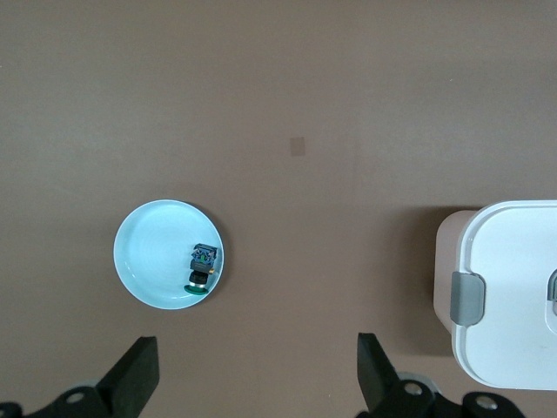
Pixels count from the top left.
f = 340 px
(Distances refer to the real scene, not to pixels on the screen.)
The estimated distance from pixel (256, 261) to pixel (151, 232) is 18.3 cm.
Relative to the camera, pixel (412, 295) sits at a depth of 56.5 cm.
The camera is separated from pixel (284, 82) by 53.6 cm.
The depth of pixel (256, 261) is 56.9 cm.
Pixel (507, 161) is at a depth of 53.7 cm.
